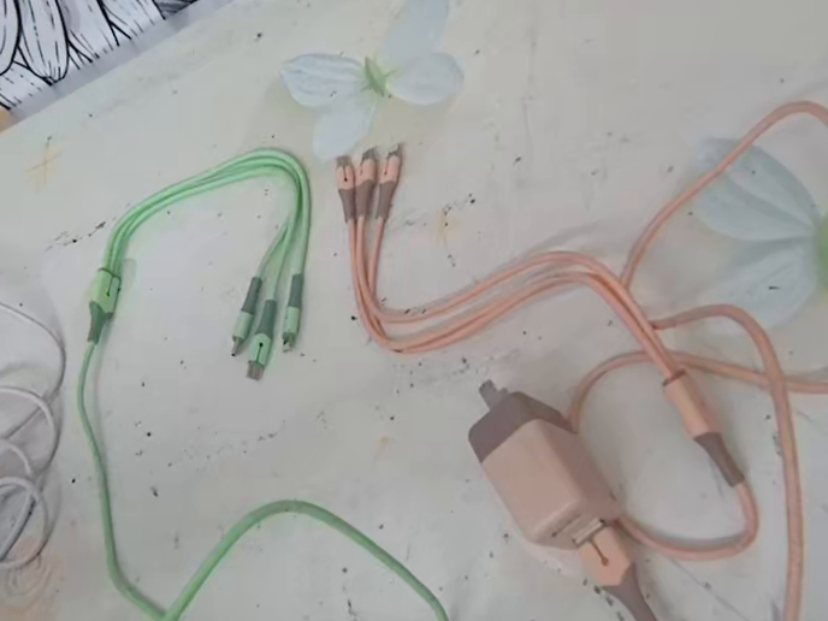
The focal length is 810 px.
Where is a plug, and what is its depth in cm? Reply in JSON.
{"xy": [531, 451], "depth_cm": 28.1}
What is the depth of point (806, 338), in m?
0.29
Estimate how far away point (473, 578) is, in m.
0.32
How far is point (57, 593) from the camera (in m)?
0.41
